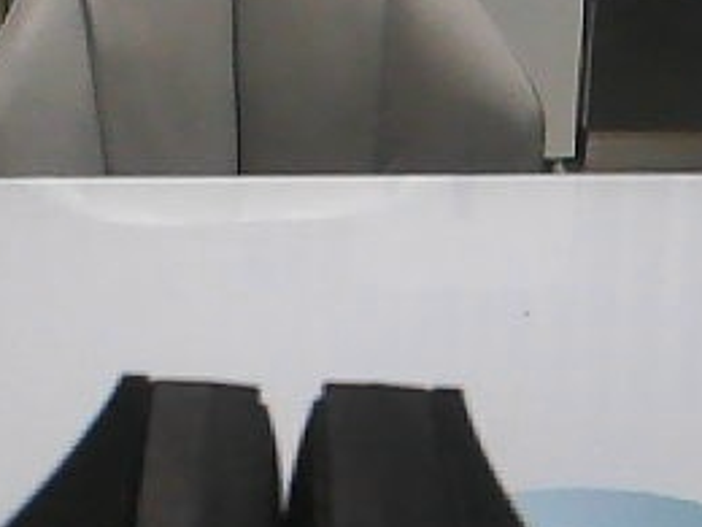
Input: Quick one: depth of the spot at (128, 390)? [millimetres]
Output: Approximately 110 mm.
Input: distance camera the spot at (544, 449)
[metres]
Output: Roughly 0.560 m from the viewpoint.
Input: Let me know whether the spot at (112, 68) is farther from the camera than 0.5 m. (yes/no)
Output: yes
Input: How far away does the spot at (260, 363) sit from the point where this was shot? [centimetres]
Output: Maybe 63.4 cm.
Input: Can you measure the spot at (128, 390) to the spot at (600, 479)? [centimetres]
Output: I get 45.0 cm.
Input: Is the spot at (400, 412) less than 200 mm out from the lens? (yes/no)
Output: yes
